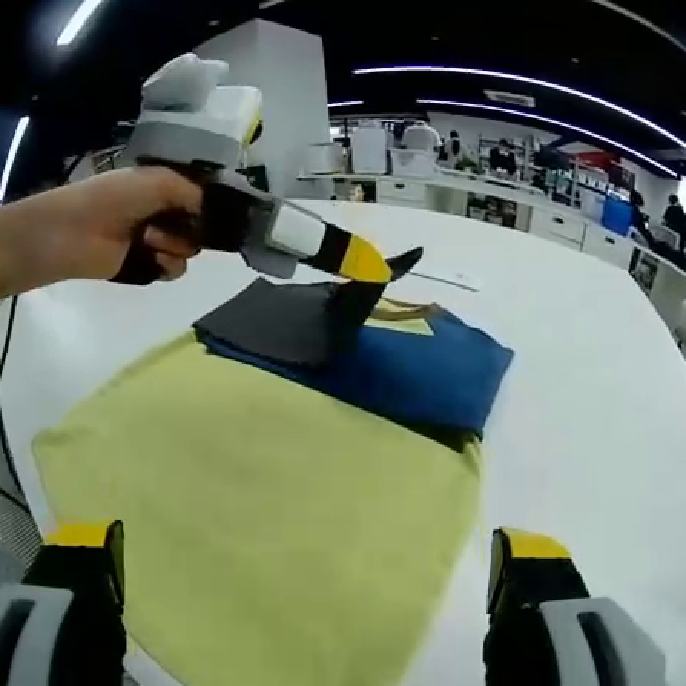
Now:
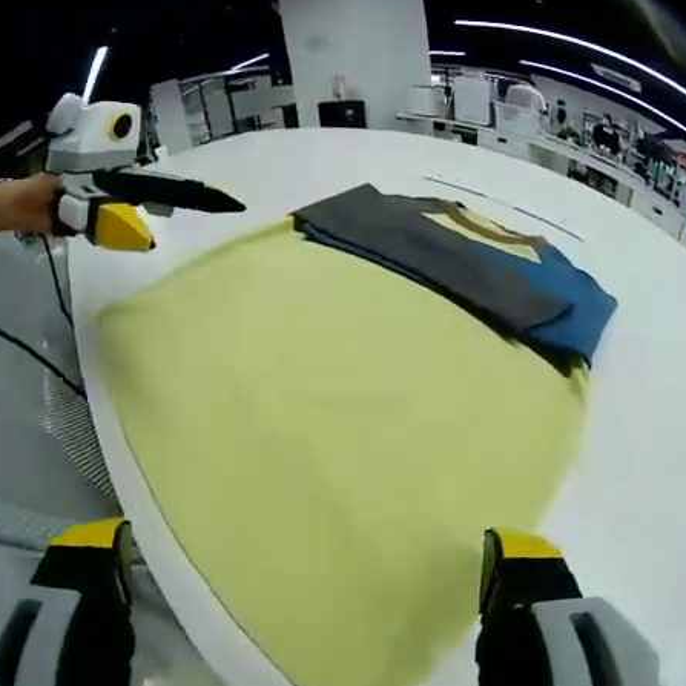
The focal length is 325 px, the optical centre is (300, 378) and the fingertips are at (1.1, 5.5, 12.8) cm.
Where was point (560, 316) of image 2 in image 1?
[452, 391]
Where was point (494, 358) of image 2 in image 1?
[389, 451]
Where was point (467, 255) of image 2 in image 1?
[359, 345]
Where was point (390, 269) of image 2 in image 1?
[286, 377]
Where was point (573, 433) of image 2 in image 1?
[467, 507]
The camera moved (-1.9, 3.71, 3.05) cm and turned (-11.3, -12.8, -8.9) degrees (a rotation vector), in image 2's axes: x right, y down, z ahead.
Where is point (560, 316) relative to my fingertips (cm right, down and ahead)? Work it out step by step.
Same point in image 1: (452, 391)
Lens distortion: too large to triangulate
Depth ≈ 19.2 cm
Right of the camera ≈ 20.5 cm
Down from the camera ≈ -4.9 cm
From the fingertips = (right, down, depth) − fingertips = (20.5, -4.9, 19.2) − (1.1, 5.5, 12.8) = (19.4, -10.4, 6.4) cm
Would closing now pinch that exact spot? no
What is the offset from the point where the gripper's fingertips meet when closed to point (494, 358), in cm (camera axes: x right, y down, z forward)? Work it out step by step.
Same point in image 1: (389, 451)
Lens distortion: too large to triangulate
Depth ≈ 18.5 cm
Right of the camera ≈ 12.7 cm
Down from the camera ≈ -1.3 cm
From the fingertips = (right, down, depth) − fingertips = (12.7, -1.3, 18.5) − (1.1, 5.5, 12.8) = (11.6, -6.8, 5.7) cm
Would closing now pinch that exact spot? no
